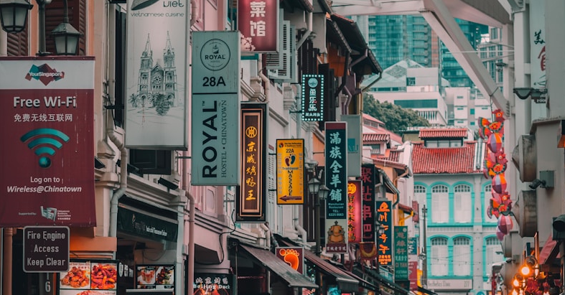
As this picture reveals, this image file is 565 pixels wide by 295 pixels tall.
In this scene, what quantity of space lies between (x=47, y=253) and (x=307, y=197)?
2294 cm

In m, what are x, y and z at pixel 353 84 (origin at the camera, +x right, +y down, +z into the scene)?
(2.60, -2.31, 46.60)

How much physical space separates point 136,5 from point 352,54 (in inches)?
1147

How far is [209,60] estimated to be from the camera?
1856 cm

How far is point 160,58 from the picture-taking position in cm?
1606

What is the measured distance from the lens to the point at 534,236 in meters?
22.4

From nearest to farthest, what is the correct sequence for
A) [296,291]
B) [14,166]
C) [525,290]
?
[14,166], [525,290], [296,291]

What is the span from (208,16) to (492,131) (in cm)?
1886

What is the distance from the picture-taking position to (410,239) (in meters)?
70.9

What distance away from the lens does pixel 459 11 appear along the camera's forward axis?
3811cm

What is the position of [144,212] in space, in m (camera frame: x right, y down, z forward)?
(-1.98, 0.93, 18.25)

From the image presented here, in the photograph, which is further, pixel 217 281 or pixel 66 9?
pixel 217 281

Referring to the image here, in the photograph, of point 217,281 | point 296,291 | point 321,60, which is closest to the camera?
point 217,281

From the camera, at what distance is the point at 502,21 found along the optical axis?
3752 cm

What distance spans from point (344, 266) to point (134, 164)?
23206mm

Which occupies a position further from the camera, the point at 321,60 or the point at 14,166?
the point at 321,60

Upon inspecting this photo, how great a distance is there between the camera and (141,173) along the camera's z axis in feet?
58.1

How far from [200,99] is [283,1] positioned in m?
12.7

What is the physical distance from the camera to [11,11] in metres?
11.9

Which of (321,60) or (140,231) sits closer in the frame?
(140,231)

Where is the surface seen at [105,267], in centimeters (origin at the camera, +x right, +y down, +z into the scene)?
(-207, 141, 1494)

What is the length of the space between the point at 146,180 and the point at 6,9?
632cm

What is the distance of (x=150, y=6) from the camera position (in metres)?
16.1
